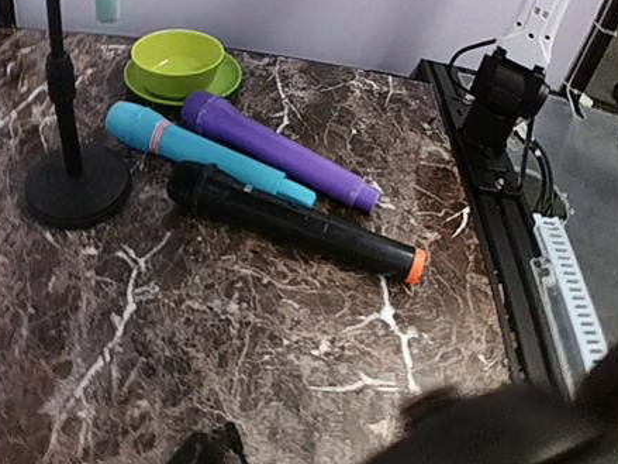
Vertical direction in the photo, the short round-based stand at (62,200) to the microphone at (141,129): up.
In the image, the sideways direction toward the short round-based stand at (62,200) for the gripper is left.
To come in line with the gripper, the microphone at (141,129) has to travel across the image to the right.
